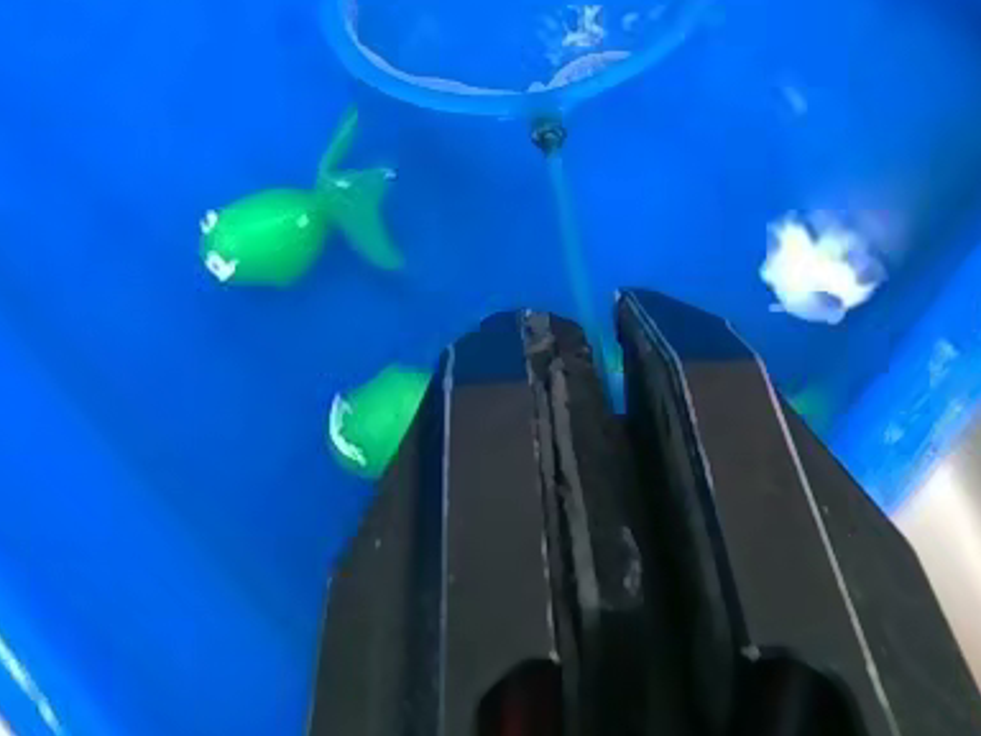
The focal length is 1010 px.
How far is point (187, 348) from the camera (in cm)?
17.2
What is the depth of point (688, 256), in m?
0.165
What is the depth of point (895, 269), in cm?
16.1
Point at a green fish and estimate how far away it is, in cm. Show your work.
Location: (261, 238)
Edge pixels: (245, 282), (394, 174)
Size in the image = sqrt((394 - 245)^2 + (282 - 174)^2) = 184 px
Real size: about 3.1 cm
Distance from the camera = focal length * real size / size in the image = 1010 * 3.1 / 184 = 17.0 cm
